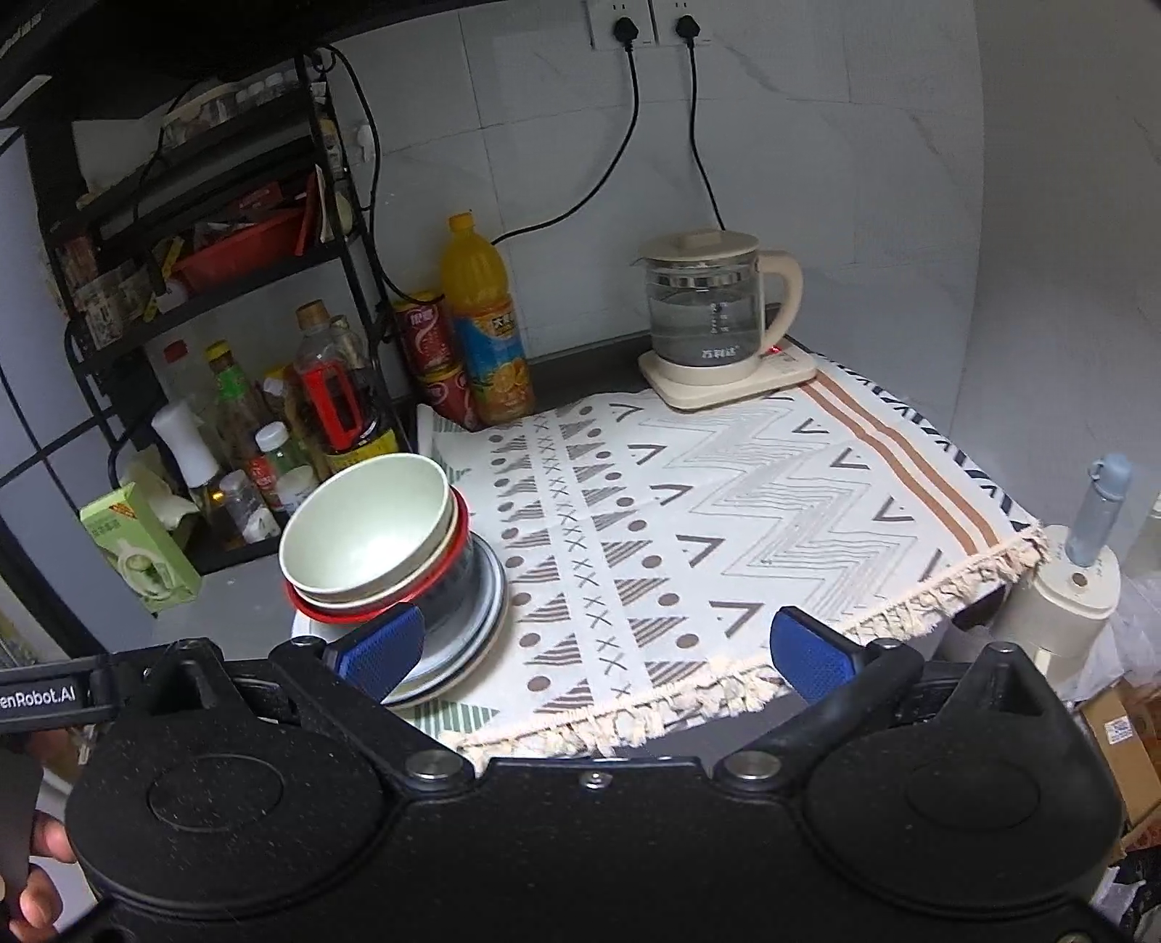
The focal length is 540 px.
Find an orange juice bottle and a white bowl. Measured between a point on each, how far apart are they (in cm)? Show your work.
Orange juice bottle: at (473, 273), depth ~ 58.5 cm
White bowl: at (360, 535), depth ~ 43.8 cm
Difference across the image ~ 29.4 cm
Depth difference = 58.5 - 43.8 = 14.7 cm
Distance = sqrt(difference across the image**2 + depth difference**2) = sqrt(29.4**2 + 14.7**2) = 32.9 cm
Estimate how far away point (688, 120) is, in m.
0.612
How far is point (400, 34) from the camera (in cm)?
45.4
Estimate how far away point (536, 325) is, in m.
0.731
